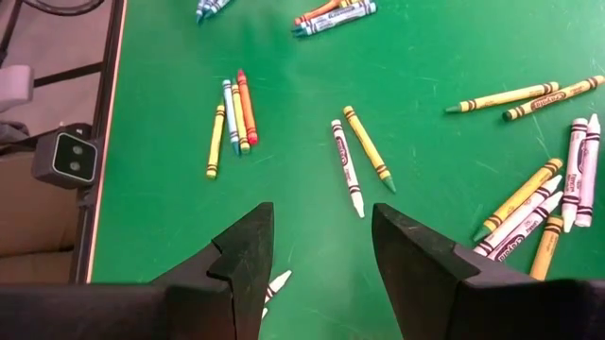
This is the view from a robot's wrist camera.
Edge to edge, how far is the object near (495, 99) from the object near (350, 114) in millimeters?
71
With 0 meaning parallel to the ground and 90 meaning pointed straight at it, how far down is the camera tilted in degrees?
66
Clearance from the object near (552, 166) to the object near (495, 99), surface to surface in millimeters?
58
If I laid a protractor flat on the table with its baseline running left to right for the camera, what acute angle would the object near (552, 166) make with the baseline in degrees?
40
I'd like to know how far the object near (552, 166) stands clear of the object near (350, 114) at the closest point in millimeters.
67
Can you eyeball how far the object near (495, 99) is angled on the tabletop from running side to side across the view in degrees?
8
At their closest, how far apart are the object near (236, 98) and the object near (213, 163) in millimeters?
11
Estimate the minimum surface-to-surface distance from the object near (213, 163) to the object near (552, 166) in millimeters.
224
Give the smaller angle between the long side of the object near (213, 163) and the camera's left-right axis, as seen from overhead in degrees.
88
